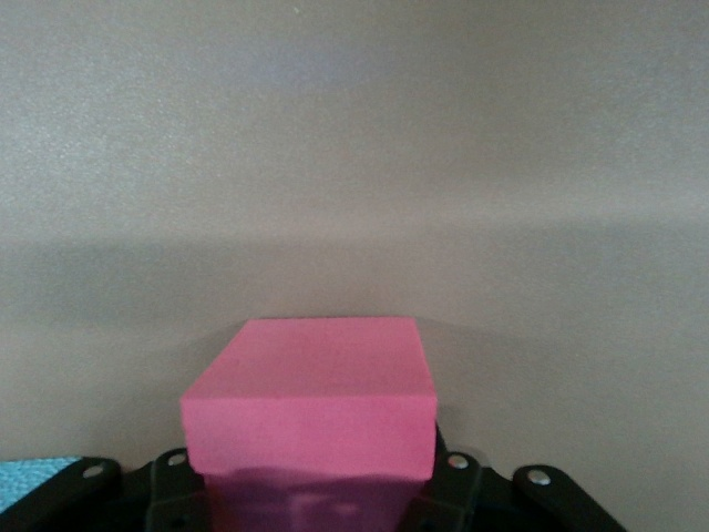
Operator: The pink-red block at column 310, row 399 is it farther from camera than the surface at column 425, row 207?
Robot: No.
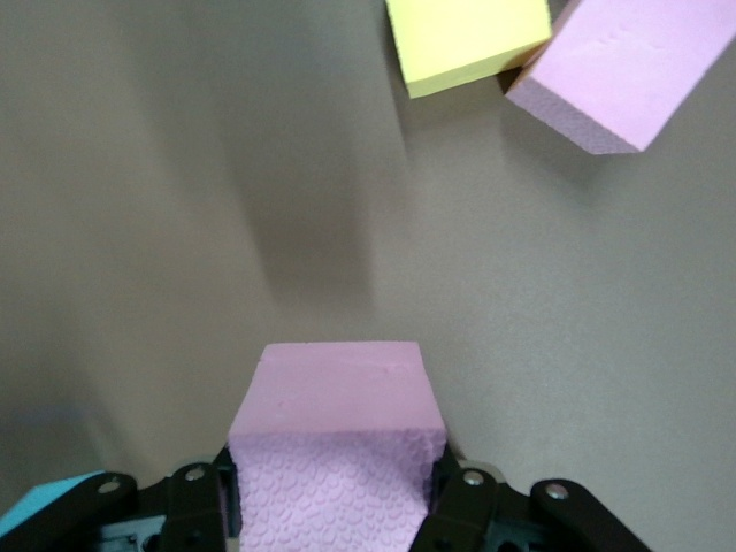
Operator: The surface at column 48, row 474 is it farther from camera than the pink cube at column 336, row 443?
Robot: Yes.
